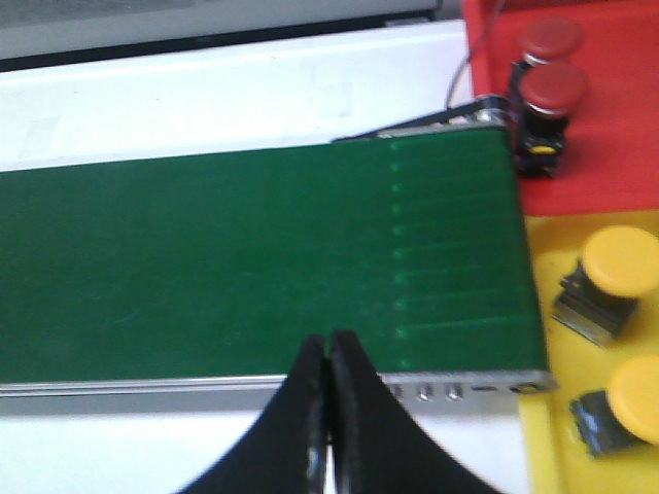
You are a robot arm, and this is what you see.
Is the separation between the spot at pixel (623,387) and the camera under 0.1 metres?
(A) Yes (B) No

(B) No

Looking at this photo, what's the depth of the spot at pixel (302,209)?
(A) 0.296 metres (B) 0.074 metres (C) 0.148 metres

(A) 0.296 metres

So how far away from us is the spot at pixel (455,246) in this picture?
(A) 0.521 metres (B) 1.016 metres (C) 0.267 metres

(C) 0.267 metres

Report the point-to-point distance between the spot at pixel (623,387) and the spot at pixel (152,259).
(A) 0.244 metres (B) 0.140 metres

(A) 0.244 metres

What's the range from the camera to the spot at pixel (152,259)?
(A) 0.169 metres (B) 0.296 metres

(B) 0.296 metres

Distance between the spot at pixel (302,209) and the spot at pixel (315,419) please
(A) 0.130 metres (B) 0.222 metres

(B) 0.222 metres

